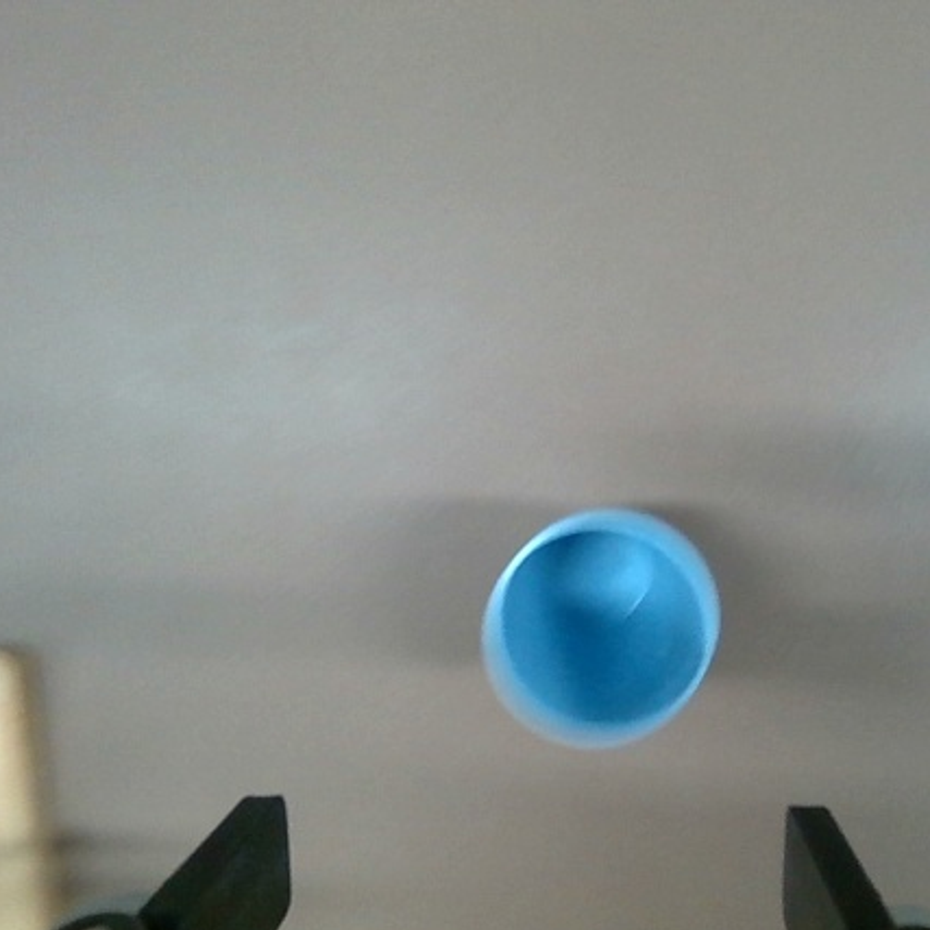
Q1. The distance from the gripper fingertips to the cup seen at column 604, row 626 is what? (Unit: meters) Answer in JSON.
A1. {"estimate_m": 0.233}

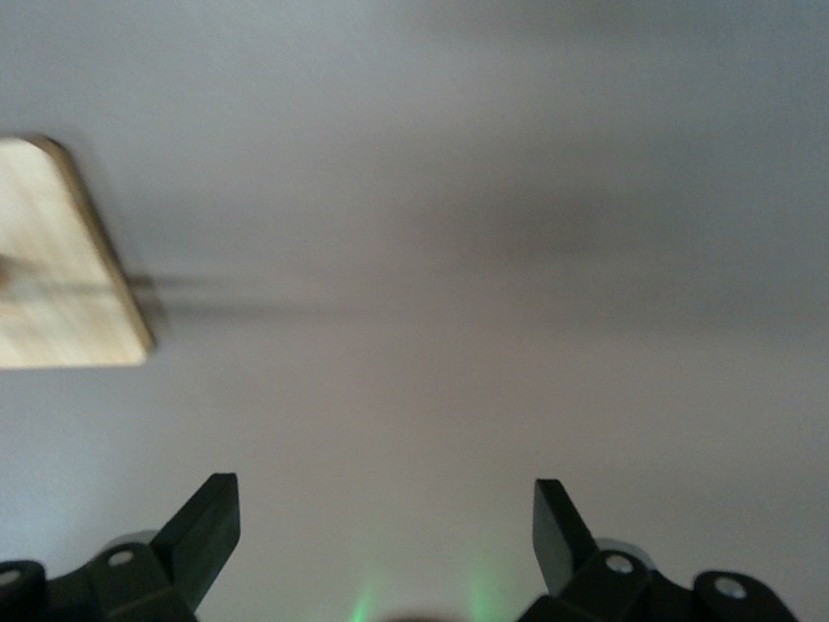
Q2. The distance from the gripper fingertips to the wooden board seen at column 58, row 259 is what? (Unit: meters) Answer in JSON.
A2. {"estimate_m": 0.284}

